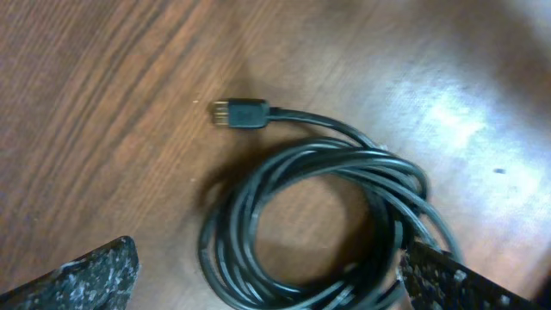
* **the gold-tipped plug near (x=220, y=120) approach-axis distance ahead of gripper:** 7.5 cm.
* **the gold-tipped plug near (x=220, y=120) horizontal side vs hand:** Left.
